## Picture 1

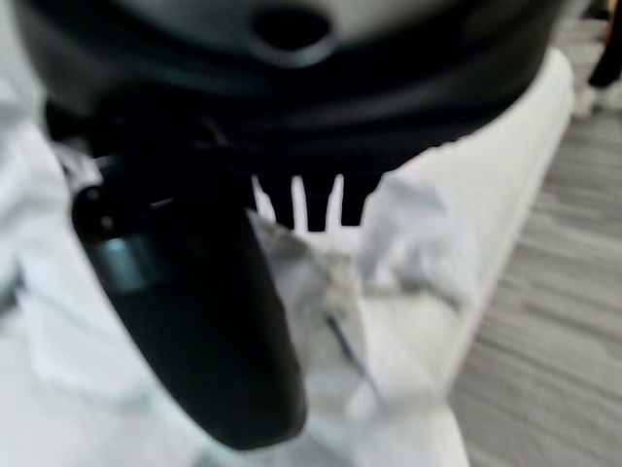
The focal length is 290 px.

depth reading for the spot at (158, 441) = 135mm
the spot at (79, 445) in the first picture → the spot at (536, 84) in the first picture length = 593mm
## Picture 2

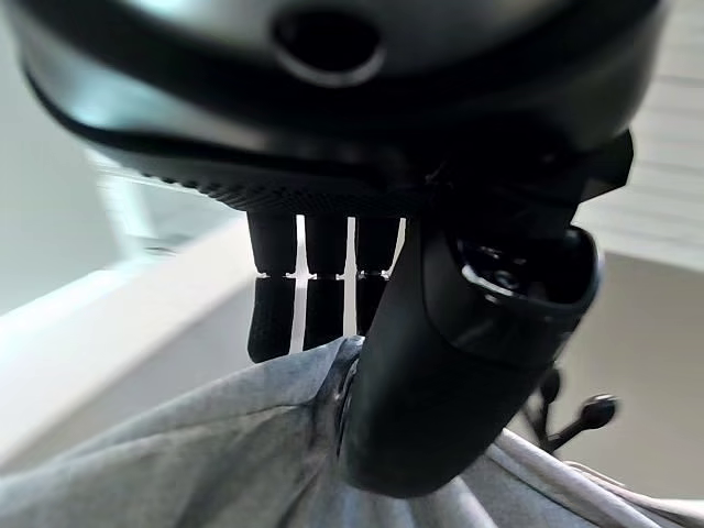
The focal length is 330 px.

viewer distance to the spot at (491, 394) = 68mm
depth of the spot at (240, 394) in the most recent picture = 119mm
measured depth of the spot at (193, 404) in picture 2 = 115mm
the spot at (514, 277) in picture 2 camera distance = 60mm
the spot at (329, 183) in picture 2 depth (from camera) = 63mm
